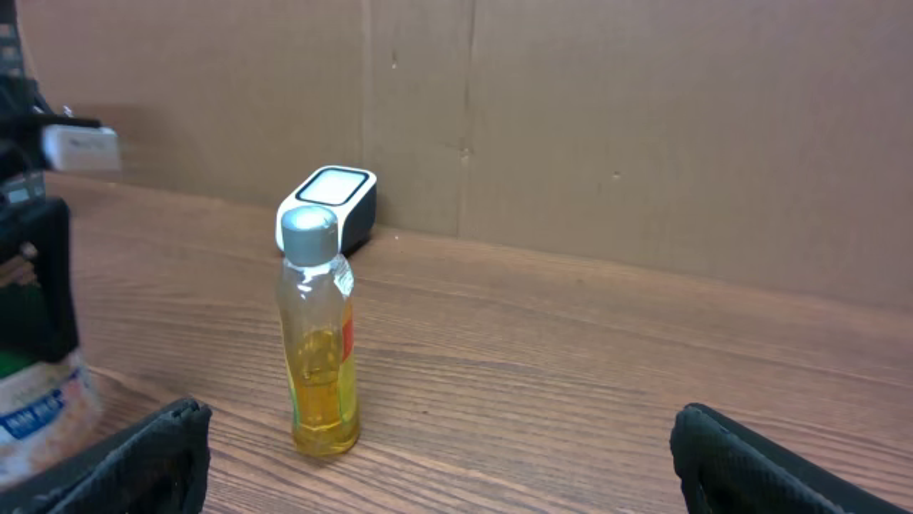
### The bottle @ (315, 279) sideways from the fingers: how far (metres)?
That's 0.078 m to the left.

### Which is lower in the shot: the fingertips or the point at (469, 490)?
The point at (469, 490) is lower in the shot.

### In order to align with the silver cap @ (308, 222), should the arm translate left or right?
Going by the photo, left.

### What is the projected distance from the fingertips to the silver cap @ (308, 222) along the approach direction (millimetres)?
Close to 166 mm.

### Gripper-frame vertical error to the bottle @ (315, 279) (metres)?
It's 0.051 m down.

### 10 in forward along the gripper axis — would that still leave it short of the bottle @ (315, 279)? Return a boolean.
false

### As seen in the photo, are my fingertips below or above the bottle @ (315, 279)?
In the photo, the fingertips are below the bottle @ (315, 279).

